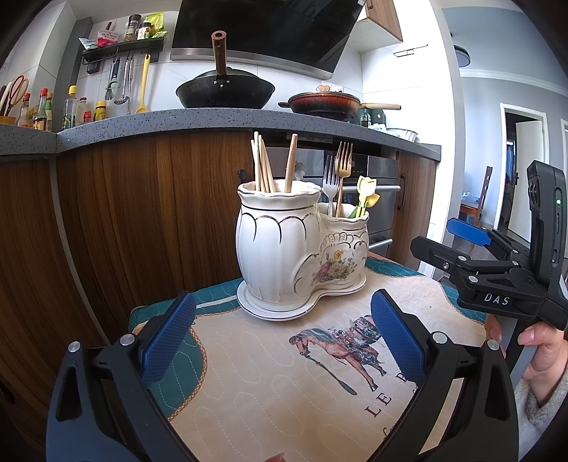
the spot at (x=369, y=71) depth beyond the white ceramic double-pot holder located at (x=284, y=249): 920 mm
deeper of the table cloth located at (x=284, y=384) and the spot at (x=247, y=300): The spot at (x=247, y=300)
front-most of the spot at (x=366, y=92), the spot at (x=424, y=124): The spot at (x=424, y=124)
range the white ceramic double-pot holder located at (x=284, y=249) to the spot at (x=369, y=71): 1580 mm
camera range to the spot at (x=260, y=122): 428 mm
